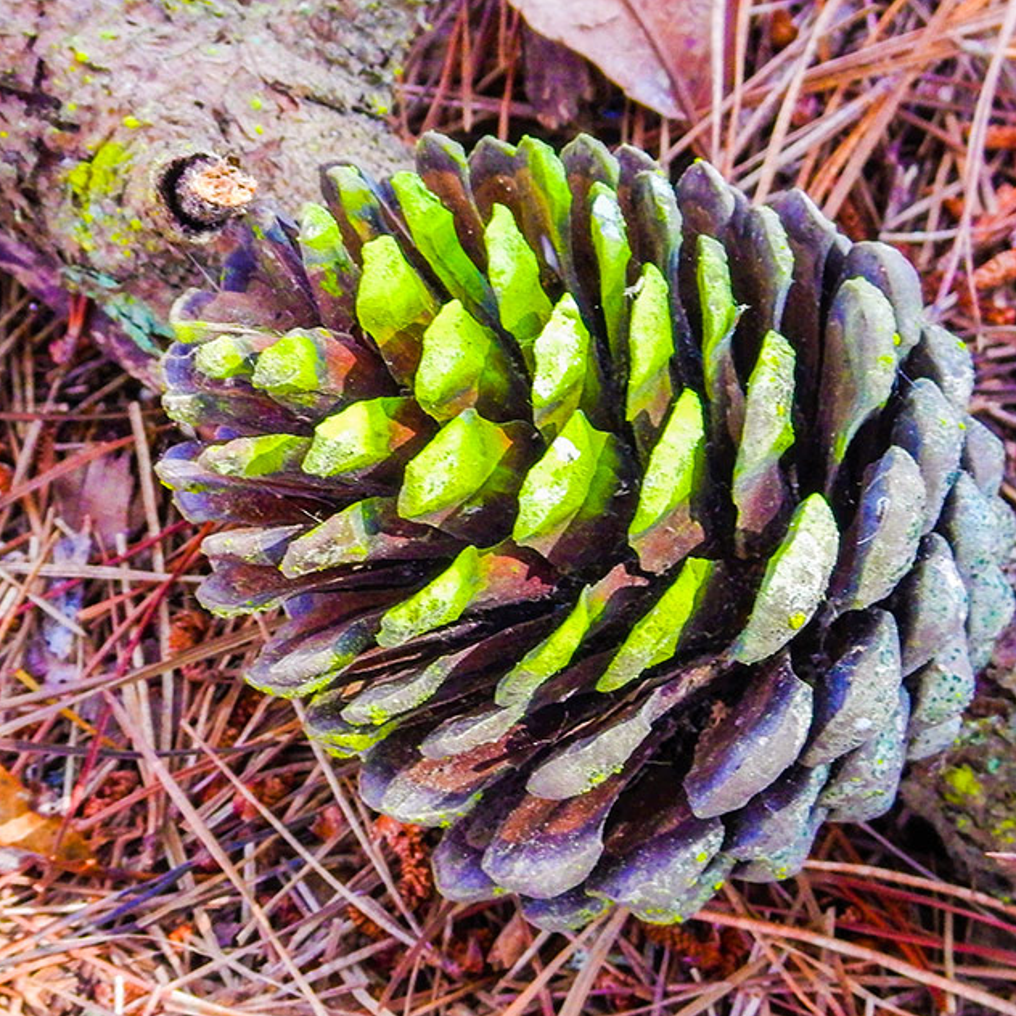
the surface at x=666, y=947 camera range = 21.9 cm.
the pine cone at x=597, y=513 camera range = 17.1 cm.
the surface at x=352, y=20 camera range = 21.0 cm.
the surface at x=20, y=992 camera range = 21.6 cm.
